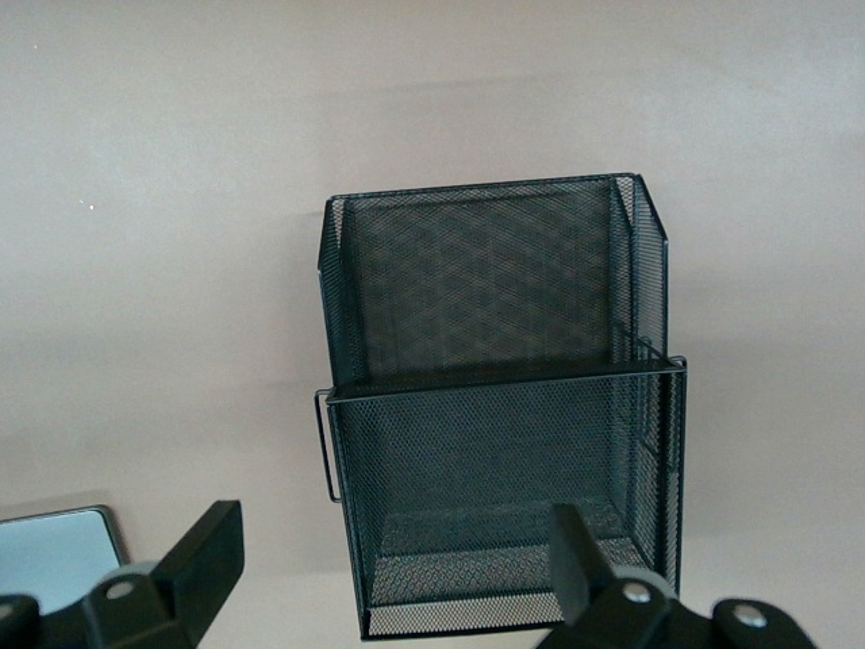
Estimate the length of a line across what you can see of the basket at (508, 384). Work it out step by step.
Real size ≈ 25.0 cm
Opposite edges: (327, 420), (684, 392)
Size in pixels = √((684 - 327)² + (420 - 392)²) = 358 px
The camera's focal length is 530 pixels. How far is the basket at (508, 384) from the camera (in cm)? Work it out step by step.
Distance = focal length · real size / size in pixels = 530 · 25.0 / 358 = 37.0 cm
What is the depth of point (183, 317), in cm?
49.3
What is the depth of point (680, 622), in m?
0.102
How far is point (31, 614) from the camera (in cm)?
9.8
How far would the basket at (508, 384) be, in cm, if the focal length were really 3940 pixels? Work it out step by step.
Distance = focal length · real size / size in pixels = 3940 · 25.0 / 358 = 275.1 cm
